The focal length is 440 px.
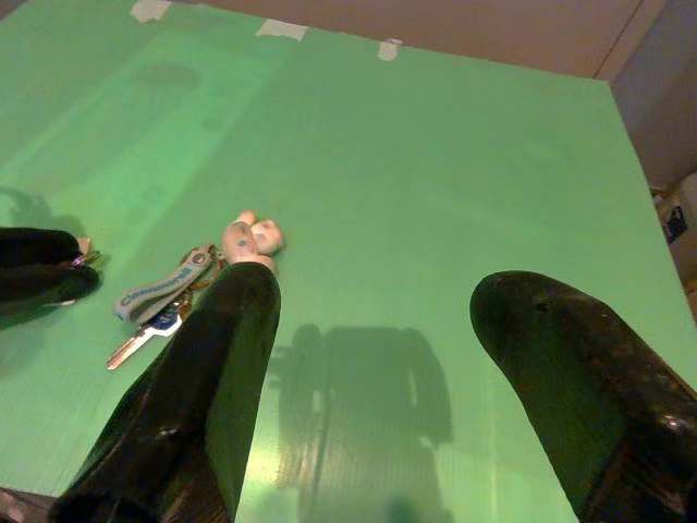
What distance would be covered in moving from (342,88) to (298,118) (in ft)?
0.20

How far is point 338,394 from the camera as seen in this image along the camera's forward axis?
0.23 meters

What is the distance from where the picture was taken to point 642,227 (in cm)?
33.1

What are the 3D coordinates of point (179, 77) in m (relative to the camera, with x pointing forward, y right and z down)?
(0.388, -0.145, -0.156)

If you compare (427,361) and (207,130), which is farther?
(207,130)

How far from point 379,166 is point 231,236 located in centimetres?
13.7

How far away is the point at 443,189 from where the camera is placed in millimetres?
333

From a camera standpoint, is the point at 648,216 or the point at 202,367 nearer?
the point at 202,367

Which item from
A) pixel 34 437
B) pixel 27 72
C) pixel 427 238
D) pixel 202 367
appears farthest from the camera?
pixel 27 72

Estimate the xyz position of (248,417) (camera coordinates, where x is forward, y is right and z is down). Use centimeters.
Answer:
(8.0, -1.7, 3.0)

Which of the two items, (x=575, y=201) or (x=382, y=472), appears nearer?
(x=382, y=472)

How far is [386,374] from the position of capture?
0.24 m

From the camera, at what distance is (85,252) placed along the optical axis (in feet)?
0.88

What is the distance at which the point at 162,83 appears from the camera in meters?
0.38

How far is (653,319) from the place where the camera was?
28.3cm

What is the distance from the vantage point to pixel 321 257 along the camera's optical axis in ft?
0.93

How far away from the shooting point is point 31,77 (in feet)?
1.22

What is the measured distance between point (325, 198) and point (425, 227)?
7.3cm

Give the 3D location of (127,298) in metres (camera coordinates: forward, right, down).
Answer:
(0.232, -0.114, 0.022)

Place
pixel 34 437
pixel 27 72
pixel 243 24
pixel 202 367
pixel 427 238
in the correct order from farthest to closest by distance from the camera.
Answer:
pixel 243 24 → pixel 27 72 → pixel 427 238 → pixel 34 437 → pixel 202 367

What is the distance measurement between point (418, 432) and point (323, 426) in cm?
4.8

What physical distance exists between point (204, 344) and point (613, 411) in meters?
0.06

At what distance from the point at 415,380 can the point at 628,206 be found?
23.6cm
